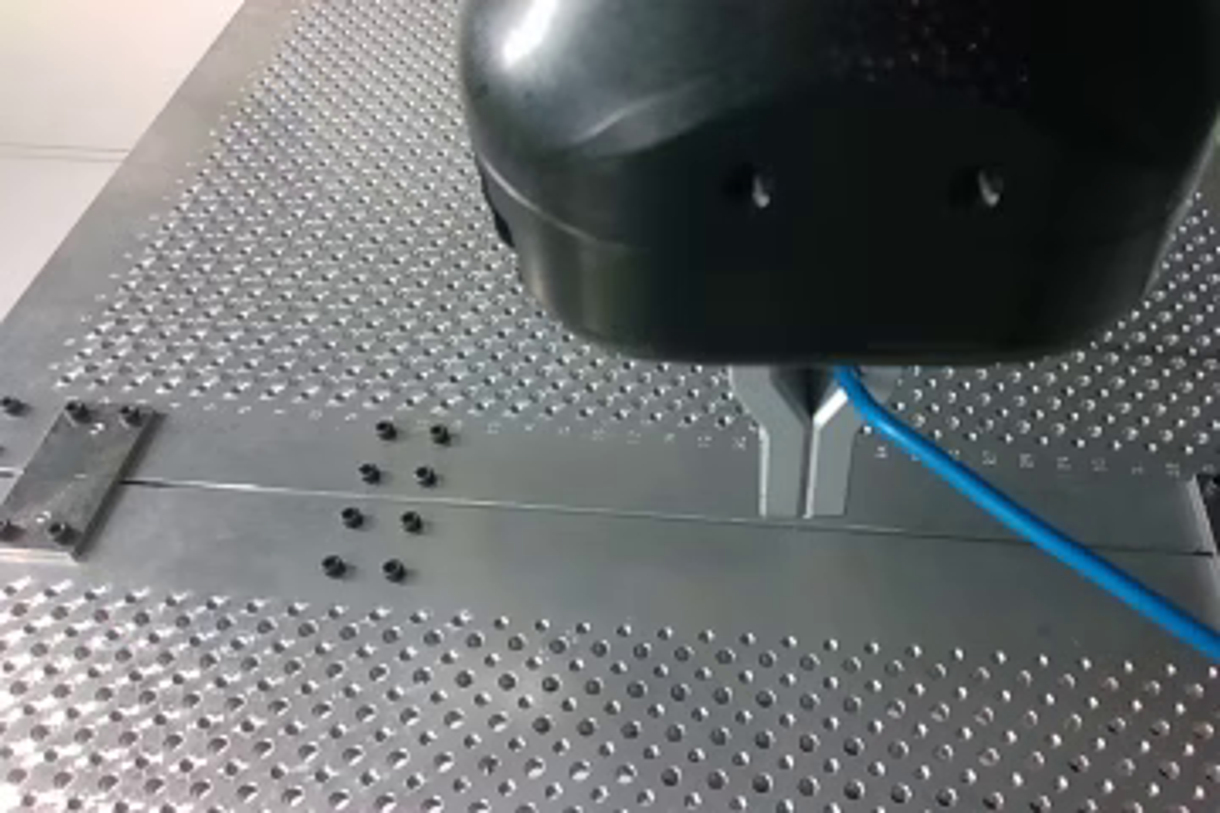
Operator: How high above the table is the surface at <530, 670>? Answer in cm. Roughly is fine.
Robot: Around 0cm.
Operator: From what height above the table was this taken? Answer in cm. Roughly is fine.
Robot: Around 44cm.
